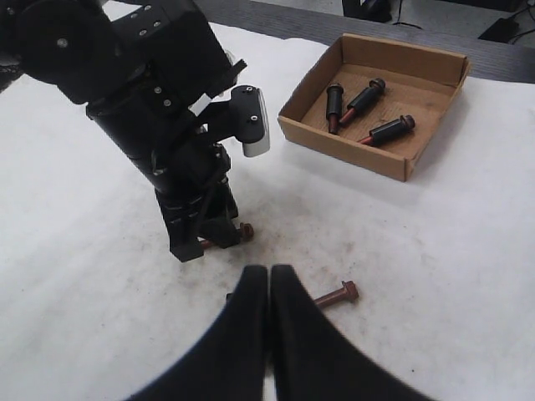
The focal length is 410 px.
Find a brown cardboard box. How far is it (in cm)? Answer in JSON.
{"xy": [424, 77], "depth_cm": 49.2}
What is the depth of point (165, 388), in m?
0.062
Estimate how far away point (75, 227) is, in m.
0.498
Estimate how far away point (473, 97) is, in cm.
46.4
